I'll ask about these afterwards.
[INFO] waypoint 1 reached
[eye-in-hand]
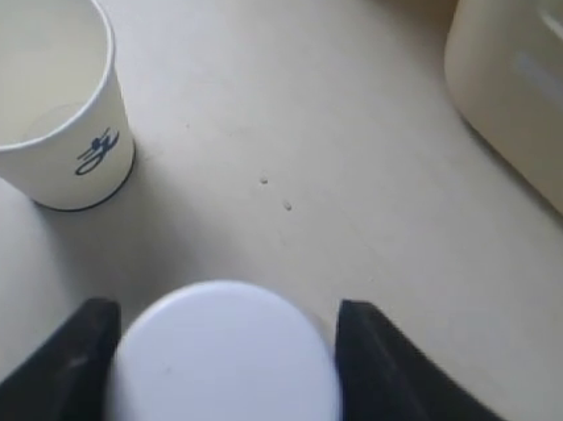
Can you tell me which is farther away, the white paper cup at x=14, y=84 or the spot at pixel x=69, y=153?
The white paper cup at x=14, y=84 is farther.

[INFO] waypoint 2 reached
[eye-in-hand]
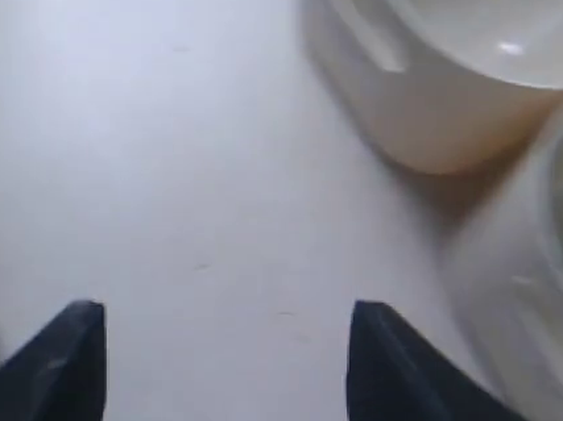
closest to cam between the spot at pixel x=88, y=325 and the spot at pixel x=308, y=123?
the spot at pixel x=88, y=325

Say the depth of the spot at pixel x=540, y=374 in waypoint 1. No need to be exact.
It's 0.26m away.

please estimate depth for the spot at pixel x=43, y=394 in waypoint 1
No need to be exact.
0.08m or so.

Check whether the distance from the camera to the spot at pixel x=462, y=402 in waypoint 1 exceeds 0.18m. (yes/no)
no

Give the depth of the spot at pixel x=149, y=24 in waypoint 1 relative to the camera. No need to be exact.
Around 0.32m.

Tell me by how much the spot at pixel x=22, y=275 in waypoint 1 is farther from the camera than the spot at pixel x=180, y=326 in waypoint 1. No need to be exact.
Around 0.17m deeper.

